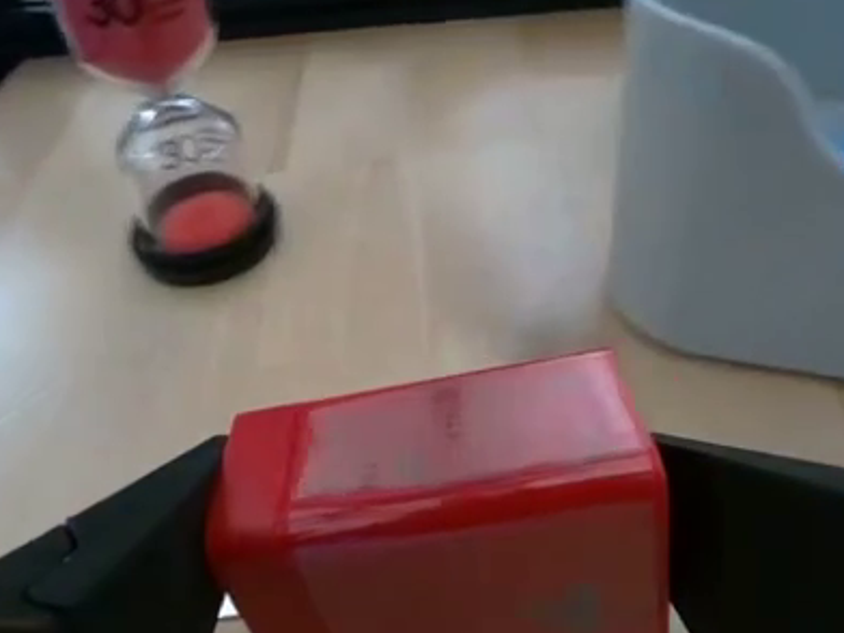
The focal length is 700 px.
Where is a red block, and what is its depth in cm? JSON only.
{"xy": [442, 511], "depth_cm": 7.9}
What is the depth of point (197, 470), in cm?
9.1
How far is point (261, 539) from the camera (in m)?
0.081
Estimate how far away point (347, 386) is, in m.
0.176
